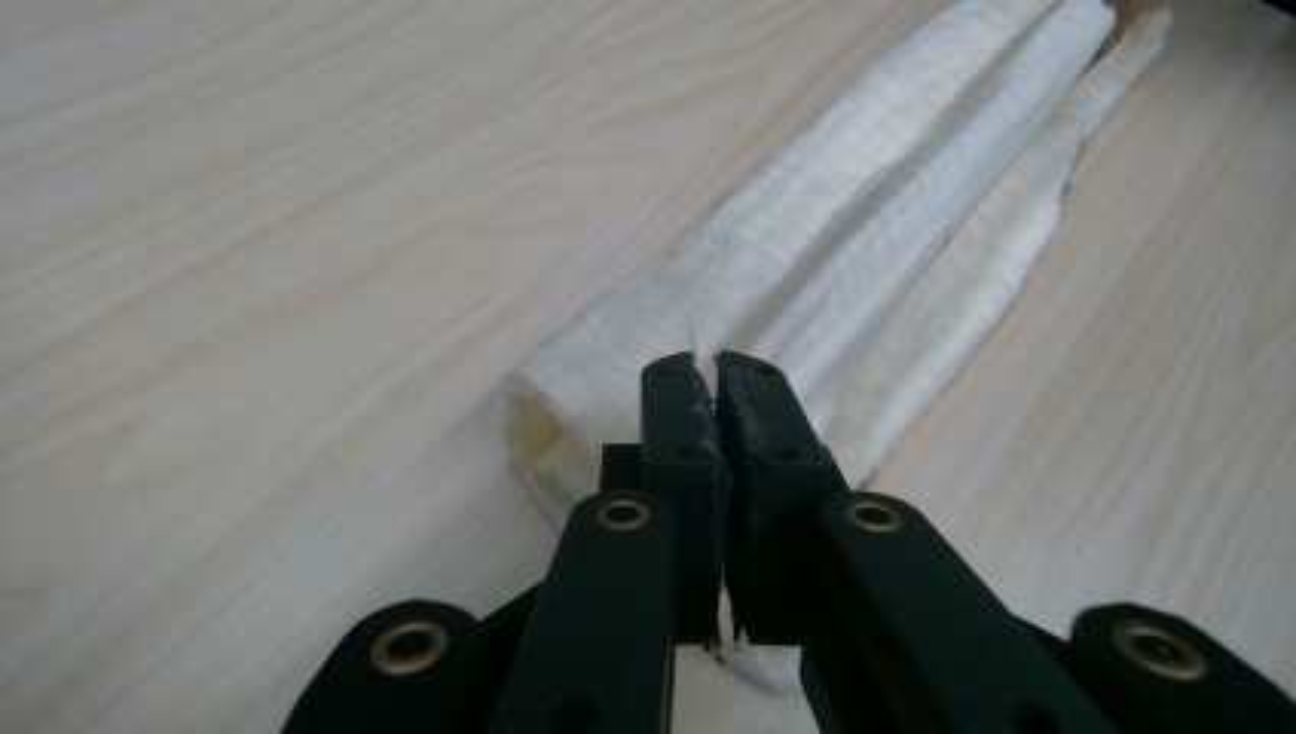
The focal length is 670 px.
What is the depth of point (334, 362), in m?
0.164
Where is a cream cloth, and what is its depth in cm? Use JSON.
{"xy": [955, 136], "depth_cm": 19.9}
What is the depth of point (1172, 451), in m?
0.173
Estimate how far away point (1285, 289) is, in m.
0.205
